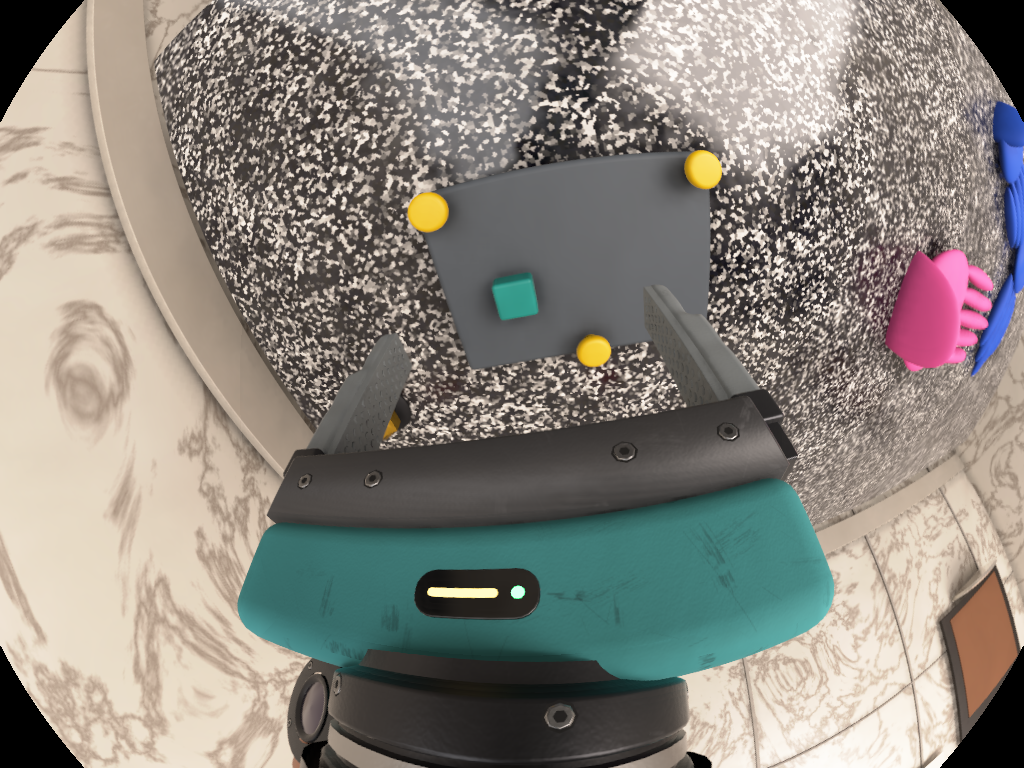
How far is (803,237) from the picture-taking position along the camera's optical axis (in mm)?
235

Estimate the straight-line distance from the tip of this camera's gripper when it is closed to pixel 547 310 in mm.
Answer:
128

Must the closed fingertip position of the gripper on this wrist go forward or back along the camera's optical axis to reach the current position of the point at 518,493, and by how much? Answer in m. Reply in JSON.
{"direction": "back", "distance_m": 0.093}

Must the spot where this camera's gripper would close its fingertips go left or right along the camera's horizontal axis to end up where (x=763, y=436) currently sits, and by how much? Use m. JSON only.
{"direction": "right", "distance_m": 0.043}

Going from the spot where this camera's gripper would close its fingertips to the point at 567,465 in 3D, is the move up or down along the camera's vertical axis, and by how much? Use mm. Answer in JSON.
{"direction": "down", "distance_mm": 40}

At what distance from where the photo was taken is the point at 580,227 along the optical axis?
0.228m

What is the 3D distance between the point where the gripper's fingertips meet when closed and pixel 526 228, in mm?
117

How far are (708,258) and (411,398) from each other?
12.89 inches

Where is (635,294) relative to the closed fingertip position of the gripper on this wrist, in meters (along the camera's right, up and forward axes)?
(0.095, 0.046, 0.108)

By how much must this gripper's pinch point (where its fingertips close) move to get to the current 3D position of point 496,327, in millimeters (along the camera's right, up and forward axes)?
(-16, 21, 132)

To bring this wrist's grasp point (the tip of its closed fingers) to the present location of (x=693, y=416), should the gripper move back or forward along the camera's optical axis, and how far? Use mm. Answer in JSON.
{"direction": "back", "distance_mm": 90}

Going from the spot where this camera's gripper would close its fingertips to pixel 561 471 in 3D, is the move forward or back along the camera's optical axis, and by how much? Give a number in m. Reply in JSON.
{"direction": "back", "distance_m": 0.092}

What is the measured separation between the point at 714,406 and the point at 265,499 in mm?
579

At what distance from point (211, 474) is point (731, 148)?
26.68 inches

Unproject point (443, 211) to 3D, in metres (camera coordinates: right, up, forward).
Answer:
(-0.045, 0.112, 0.204)

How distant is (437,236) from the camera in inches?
9.25

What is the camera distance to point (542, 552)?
0.047 meters

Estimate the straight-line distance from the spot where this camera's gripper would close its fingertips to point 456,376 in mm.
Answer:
215

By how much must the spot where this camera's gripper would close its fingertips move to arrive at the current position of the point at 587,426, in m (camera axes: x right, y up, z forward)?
(0.011, -0.033, -0.085)

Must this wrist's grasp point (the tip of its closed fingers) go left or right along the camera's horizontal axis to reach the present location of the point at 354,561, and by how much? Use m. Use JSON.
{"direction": "left", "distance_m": 0.031}
